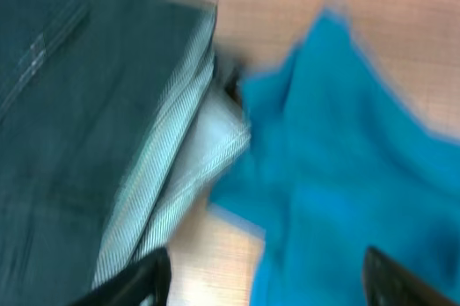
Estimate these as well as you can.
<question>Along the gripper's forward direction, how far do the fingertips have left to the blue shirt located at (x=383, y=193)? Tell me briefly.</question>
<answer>It's 17.9cm.</answer>
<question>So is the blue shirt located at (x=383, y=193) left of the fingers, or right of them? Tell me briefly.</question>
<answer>That's right.</answer>
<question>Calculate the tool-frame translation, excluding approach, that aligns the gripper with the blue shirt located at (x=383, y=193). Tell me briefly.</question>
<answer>Move the gripper 11.9cm to the right and 9.0cm down.</answer>
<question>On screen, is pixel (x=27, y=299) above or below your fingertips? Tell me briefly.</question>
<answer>In the photo, pixel (x=27, y=299) is below the fingertips.</answer>
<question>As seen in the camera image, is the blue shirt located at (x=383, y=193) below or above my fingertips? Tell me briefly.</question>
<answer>In the camera image, the blue shirt located at (x=383, y=193) is above the fingertips.</answer>
